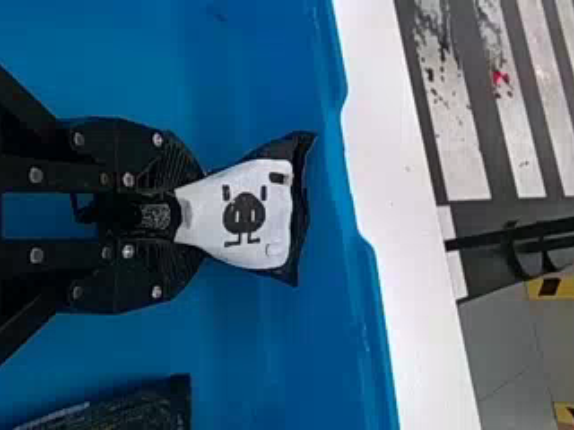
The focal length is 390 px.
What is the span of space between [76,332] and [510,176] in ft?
7.611

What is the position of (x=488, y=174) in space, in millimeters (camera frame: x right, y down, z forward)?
(1050, -211, 1924)

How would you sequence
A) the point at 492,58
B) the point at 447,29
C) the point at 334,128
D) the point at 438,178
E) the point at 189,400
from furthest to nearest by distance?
the point at 492,58
the point at 447,29
the point at 438,178
the point at 334,128
the point at 189,400

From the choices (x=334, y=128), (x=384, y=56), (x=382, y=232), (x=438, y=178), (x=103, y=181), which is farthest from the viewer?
(x=438, y=178)

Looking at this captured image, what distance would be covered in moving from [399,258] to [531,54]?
121.20 inches

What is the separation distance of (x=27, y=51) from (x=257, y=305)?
0.586ft

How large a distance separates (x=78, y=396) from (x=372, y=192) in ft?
0.789

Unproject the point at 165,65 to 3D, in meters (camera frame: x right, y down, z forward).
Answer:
(-0.073, -0.091, 0.244)

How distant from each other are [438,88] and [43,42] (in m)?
1.900

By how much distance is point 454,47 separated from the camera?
200.0 centimetres

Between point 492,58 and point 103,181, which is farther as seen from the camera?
point 492,58

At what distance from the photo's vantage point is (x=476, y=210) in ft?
5.866

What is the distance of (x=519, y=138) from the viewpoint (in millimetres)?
2227

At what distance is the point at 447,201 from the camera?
1.665 meters

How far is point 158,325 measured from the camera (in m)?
0.209

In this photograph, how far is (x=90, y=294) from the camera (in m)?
0.135

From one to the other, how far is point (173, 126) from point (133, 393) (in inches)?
5.71

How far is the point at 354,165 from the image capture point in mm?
321

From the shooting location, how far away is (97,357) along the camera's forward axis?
191 millimetres

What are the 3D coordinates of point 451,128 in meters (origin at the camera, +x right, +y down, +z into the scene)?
(0.797, -0.423, 1.812)

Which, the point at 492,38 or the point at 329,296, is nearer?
the point at 329,296

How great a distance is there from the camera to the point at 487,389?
4.981 feet

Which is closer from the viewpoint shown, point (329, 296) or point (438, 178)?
point (329, 296)
